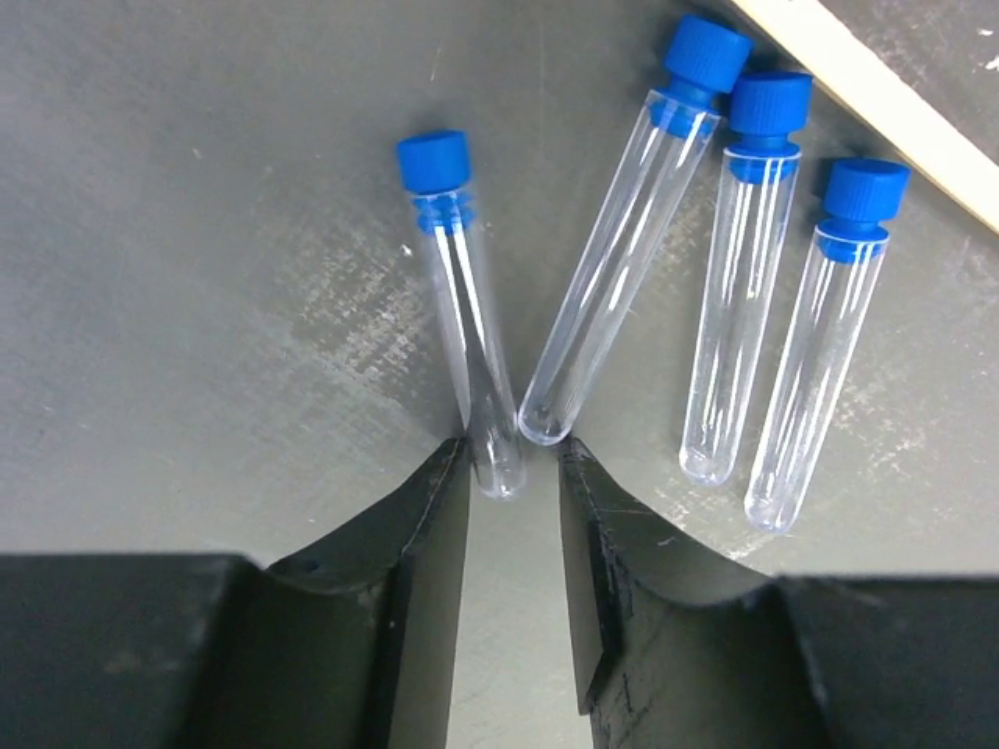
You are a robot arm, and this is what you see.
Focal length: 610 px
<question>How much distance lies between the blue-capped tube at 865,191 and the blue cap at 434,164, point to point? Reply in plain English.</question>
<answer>The actual distance between the blue-capped tube at 865,191 and the blue cap at 434,164 is close to 0.077 m.</answer>
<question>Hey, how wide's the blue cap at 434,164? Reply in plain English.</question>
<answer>The width of the blue cap at 434,164 is 0.013 m.</answer>
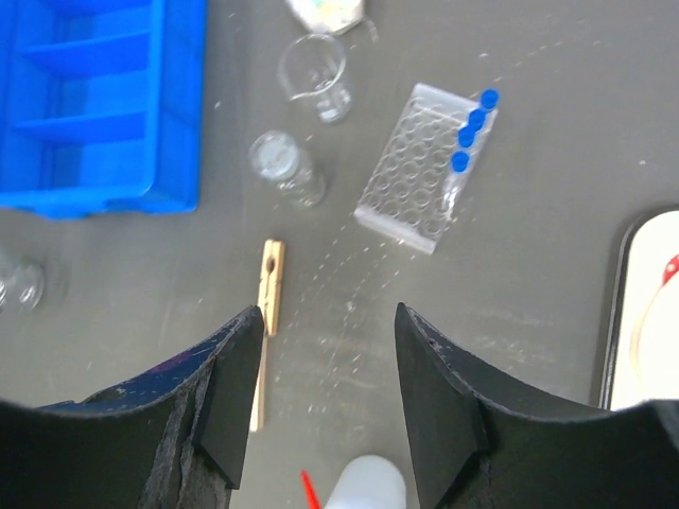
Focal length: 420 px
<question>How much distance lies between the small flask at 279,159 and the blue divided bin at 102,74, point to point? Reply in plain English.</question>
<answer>The actual distance between the small flask at 279,159 and the blue divided bin at 102,74 is close to 0.298 m.</answer>
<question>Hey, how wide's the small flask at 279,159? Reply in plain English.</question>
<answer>The width of the small flask at 279,159 is 0.038 m.</answer>
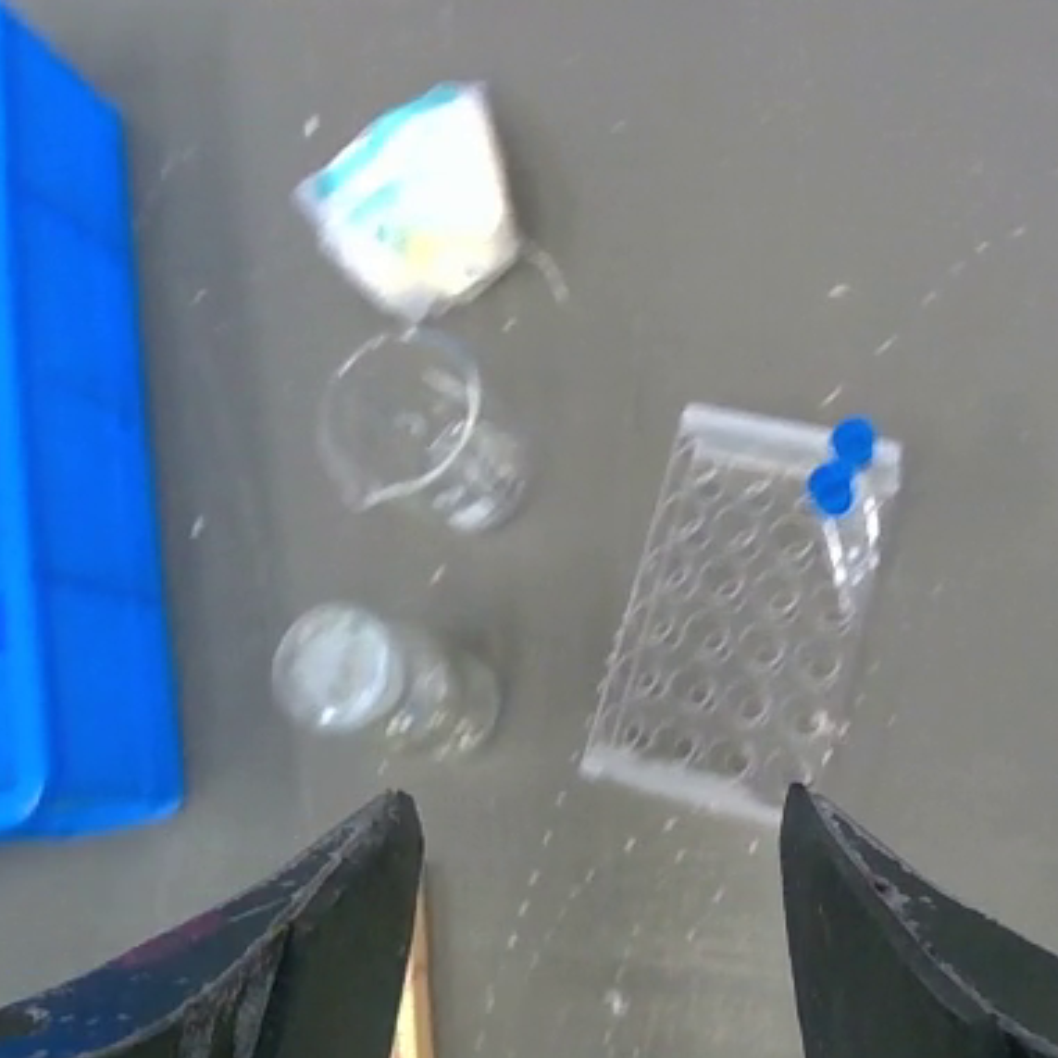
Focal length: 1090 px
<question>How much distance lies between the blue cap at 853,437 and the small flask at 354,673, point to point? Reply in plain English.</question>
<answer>The actual distance between the blue cap at 853,437 and the small flask at 354,673 is close to 0.164 m.</answer>
